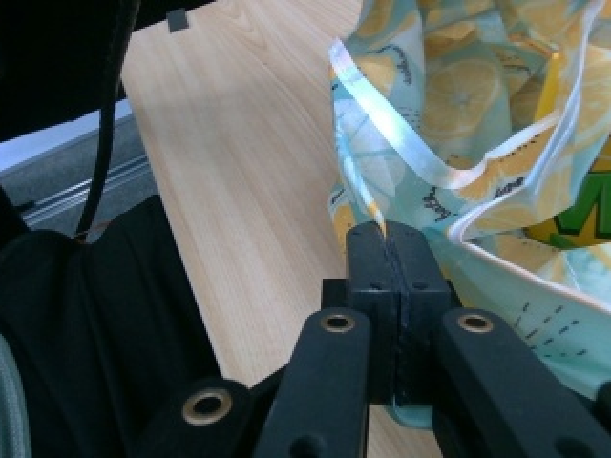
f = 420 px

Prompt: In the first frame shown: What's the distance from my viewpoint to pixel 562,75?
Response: Approx. 0.10 m

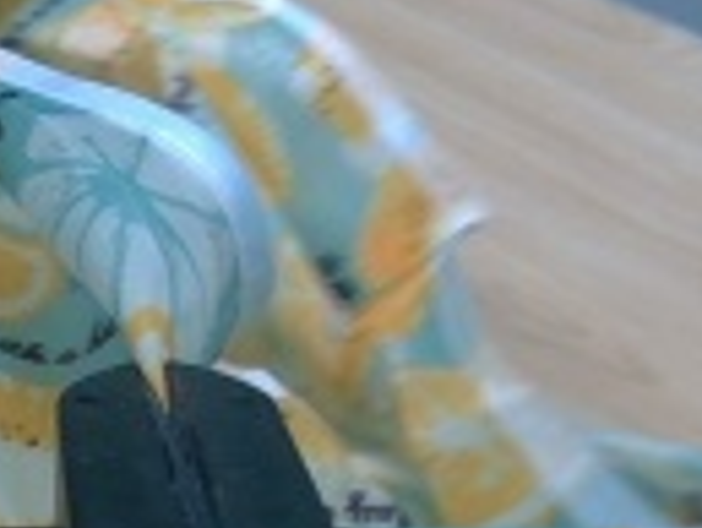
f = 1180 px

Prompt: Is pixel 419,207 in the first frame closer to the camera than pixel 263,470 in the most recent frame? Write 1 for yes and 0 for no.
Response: 0

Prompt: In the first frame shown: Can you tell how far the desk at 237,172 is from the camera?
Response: Approx. 0.29 m

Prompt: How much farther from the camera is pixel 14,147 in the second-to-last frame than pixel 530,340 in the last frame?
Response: 1.08 m

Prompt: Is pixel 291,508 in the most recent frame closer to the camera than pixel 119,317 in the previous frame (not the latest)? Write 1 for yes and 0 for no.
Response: 1

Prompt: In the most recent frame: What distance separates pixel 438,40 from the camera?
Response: Approx. 0.53 m

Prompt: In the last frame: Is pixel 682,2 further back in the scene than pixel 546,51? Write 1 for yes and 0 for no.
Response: 1

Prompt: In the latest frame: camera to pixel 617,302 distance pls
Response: Approx. 0.42 m

